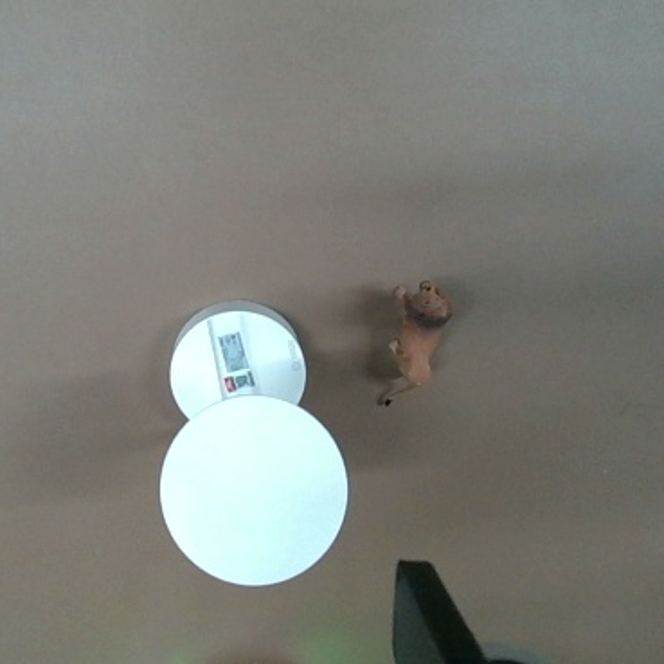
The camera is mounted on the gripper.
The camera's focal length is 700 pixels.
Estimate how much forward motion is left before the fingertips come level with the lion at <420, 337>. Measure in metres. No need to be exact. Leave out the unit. 0.41
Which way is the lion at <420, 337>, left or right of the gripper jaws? right
